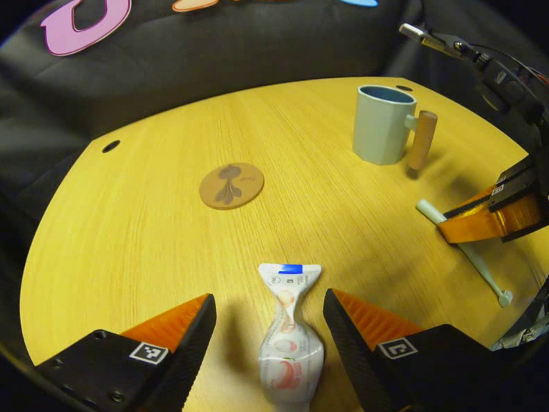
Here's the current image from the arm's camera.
**Question:** Tell me: the crumpled white toothpaste tube at pixel 289,346 or pixel 341,162, which is nearer the camera?
**Answer:** The crumpled white toothpaste tube at pixel 289,346 is closer to the camera.

**Question:** Please tell me the depth of the round brown coaster at pixel 232,186 as seen from the camera.
**Answer:** That's 276 millimetres.

**Question:** Work out how far the cup at pixel 380,127 is from the camera's viewpoint.
**Answer:** It's about 232 millimetres away.

**Question:** Report the depth value at the wooden desktop at pixel 134,248.
**Answer:** Maybe 224 millimetres.

**Question:** please estimate depth for pixel 385,118
**Answer:** 218 millimetres.

**Question:** From the camera, how far is pixel 181,120?
**Answer:** It's 465 millimetres away.

**Question:** Compute the norm of the vector from the crumpled white toothpaste tube at pixel 289,346 to pixel 181,120.
**Answer:** About 535 millimetres apart.

